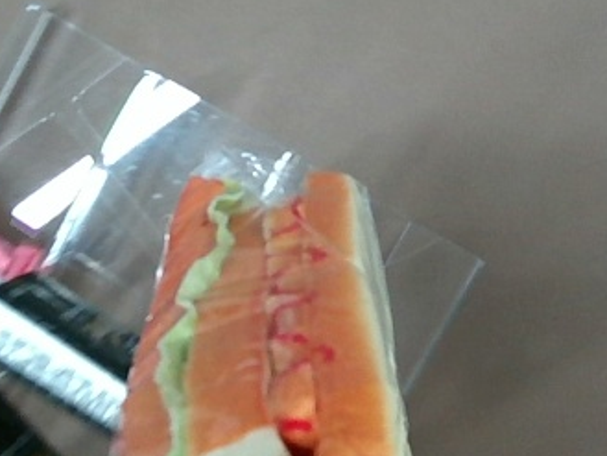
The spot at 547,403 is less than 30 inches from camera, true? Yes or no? Yes.
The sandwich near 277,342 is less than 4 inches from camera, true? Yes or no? No.
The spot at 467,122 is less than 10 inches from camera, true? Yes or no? No.
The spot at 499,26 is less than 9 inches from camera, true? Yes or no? No.
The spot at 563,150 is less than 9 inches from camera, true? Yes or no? No.
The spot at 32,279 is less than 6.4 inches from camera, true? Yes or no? No.
